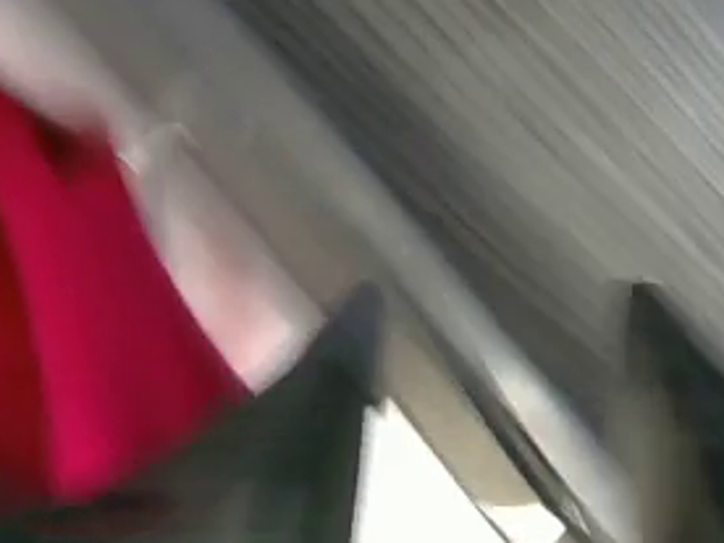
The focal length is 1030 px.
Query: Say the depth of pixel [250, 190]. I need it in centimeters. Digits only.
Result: 16.0
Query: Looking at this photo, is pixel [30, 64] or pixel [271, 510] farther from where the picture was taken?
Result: pixel [30, 64]
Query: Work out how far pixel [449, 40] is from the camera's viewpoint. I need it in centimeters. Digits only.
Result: 17.8
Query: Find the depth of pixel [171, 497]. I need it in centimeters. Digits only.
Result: 7.7
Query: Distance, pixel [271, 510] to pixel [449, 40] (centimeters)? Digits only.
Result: 12.2
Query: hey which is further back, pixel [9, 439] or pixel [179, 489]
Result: pixel [9, 439]
